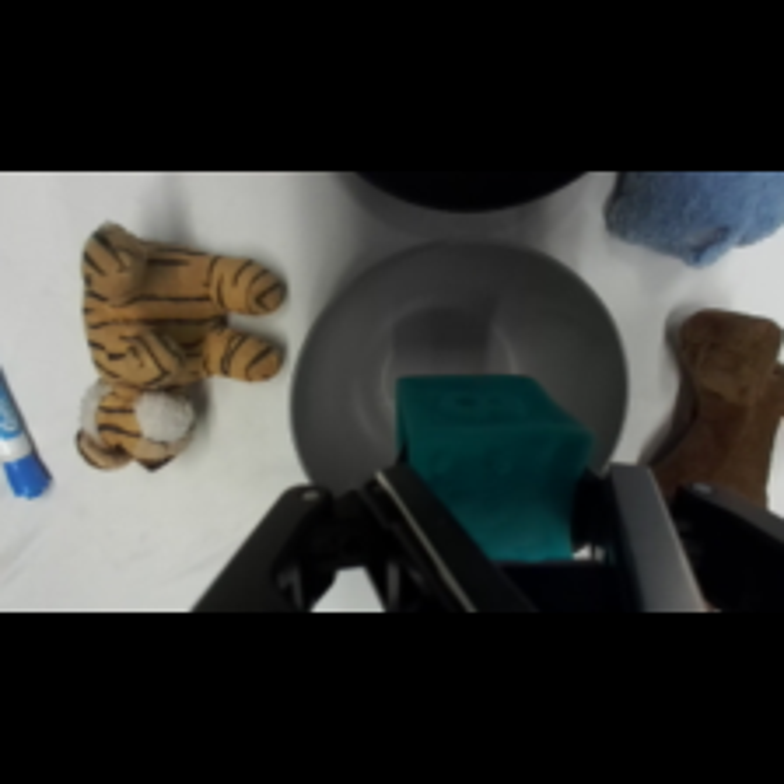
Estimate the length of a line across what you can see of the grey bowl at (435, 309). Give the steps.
Real size ≈ 16.8 cm
Edges: (296, 377), (621, 347)
Apparent size = √((621 − 296)² + (377 − 347)²) = 326 px
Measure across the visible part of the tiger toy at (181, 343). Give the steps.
Real size ≈ 11.1 cm
Edges: (179, 454), (183, 251)
Apparent size = √((183 − 179)² + (454 − 251)²) = 203 px
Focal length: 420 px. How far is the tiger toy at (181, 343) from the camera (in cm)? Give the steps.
Distance from the camera = focal length × real size / apparent size = 420 × 11.1 / 203 = 23.0 cm
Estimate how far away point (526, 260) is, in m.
0.205
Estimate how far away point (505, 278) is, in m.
0.227
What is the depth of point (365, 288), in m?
0.216
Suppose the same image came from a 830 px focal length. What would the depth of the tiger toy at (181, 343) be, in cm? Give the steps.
Distance from the camera = focal length × real size / apparent size = 830 × 11.1 / 203 = 45.4 cm
